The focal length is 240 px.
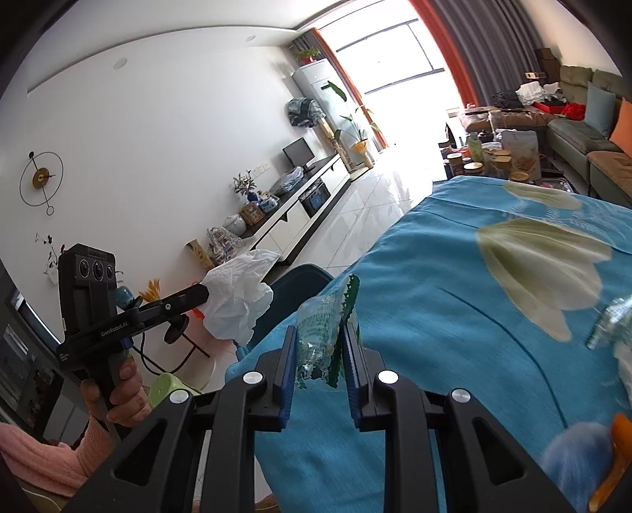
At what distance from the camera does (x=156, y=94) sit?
1.324m

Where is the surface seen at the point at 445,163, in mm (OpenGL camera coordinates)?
(602, 513, -945)

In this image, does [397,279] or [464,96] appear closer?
[397,279]

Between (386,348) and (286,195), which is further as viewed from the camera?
(286,195)

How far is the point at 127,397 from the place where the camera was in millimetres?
168

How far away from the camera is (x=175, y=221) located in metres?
1.582

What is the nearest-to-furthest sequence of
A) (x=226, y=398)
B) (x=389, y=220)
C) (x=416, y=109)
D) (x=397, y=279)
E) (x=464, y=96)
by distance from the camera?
1. (x=226, y=398)
2. (x=397, y=279)
3. (x=389, y=220)
4. (x=464, y=96)
5. (x=416, y=109)

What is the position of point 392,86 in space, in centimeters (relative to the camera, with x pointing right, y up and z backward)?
(113.4, 283.9, -274.9)

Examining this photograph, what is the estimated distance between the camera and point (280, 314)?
1.556 feet

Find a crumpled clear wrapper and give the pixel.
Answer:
[322,328]

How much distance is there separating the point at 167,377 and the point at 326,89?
11.435 ft

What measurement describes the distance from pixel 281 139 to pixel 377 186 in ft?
3.989

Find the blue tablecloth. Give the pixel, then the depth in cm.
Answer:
(454,336), 15.5 cm

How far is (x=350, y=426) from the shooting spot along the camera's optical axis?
14.3 centimetres

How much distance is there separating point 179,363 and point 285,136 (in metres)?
2.560

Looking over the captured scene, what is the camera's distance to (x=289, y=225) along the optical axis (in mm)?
2005

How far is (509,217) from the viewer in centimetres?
20.2

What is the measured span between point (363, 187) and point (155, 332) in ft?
8.039

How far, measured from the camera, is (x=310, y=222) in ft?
7.188
